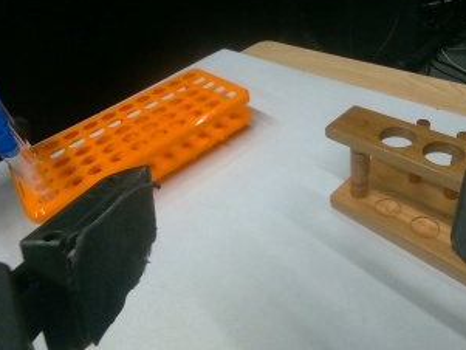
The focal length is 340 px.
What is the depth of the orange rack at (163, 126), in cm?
32.9
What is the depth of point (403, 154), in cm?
20.3
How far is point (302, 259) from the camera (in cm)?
25.8
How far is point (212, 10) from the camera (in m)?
1.350
